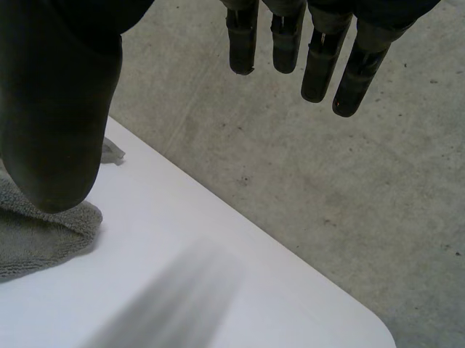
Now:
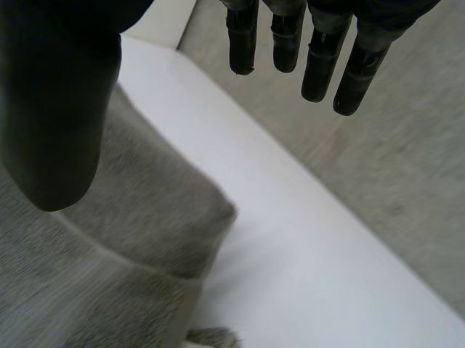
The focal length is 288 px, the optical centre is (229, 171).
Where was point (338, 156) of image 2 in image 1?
[191, 141]
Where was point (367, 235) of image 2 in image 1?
[224, 208]
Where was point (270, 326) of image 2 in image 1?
[110, 303]
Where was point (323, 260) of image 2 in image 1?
[176, 235]
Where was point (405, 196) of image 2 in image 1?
[249, 168]
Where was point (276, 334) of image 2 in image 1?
[116, 309]
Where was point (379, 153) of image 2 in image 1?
[224, 133]
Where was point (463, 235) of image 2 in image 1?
[293, 192]
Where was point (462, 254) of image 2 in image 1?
[294, 208]
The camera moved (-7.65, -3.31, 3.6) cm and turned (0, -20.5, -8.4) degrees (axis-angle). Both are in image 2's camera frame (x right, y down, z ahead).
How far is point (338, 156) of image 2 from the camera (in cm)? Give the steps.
In image 1: (191, 141)
Lens distortion: small
Corrected for the turn = (191, 141) rotated by (0, 20.5, 8.4) degrees = (300, 143)
Disparity in x = 300 - 338 = -38 px
Pixels from centre = 300 - 229 = 71 px
Depth = (focal length × move right - pixels from centre × move ahead) / disparity = (288 × (-7.65) - 71 × 3.6) / (-38) = (-2203.2 - 255.6) / (-38) = -2458.8 / (-38) = 64.7 cm
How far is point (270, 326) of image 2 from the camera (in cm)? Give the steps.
In image 1: (110, 303)
Lens distortion: small
Corrected for the turn = (110, 303) rotated by (0, 20.5, 8.4) degrees = (203, 282)
Disparity in x = 203 - 270 = -67 px
Pixels from centre = 203 - 229 = -26 px
Depth = (focal length × move right - pixels from centre × move ahead) / disparity = (288 × (-7.65) - (-26) × 3.6) / (-67) = (-2203.2 - (-93.6)) / (-67) = -2109.6 / (-67) = 31.5 cm
